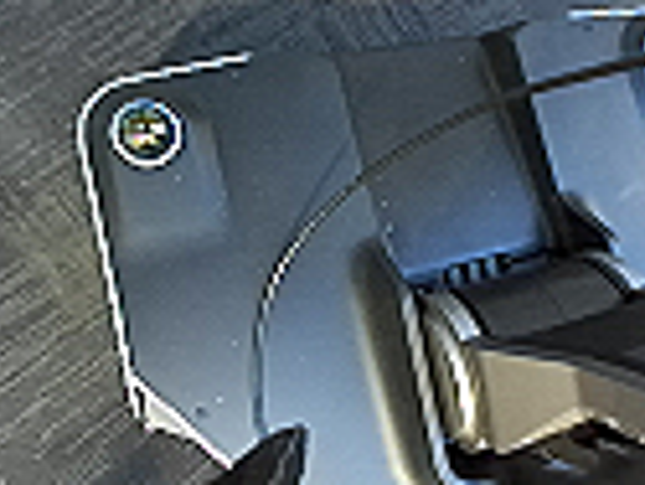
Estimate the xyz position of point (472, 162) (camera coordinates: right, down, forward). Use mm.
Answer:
(150, -80, 454)

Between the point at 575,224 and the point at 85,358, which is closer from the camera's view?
the point at 575,224

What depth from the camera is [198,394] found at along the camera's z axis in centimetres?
38.7

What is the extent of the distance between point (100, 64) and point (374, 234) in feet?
1.56

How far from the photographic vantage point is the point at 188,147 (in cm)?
40.9

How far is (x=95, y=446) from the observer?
0.67 m

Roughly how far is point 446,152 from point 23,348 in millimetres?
593

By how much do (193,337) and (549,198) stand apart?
36.0cm

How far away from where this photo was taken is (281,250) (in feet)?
1.34

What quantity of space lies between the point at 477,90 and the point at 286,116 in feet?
0.68

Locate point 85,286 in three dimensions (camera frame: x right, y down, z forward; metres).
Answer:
(-0.317, 0.060, 0.647)

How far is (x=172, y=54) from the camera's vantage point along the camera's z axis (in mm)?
669

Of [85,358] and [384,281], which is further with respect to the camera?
[85,358]

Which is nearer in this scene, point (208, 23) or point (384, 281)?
point (384, 281)

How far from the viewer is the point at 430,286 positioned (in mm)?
438

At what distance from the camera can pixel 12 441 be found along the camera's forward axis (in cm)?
64.2

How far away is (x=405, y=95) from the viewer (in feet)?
1.54

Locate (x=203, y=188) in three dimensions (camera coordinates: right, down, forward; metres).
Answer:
(-0.100, -0.046, 0.407)

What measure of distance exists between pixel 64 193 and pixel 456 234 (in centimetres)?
51.5

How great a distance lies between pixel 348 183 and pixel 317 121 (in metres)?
0.06

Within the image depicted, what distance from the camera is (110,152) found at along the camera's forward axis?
40.0cm
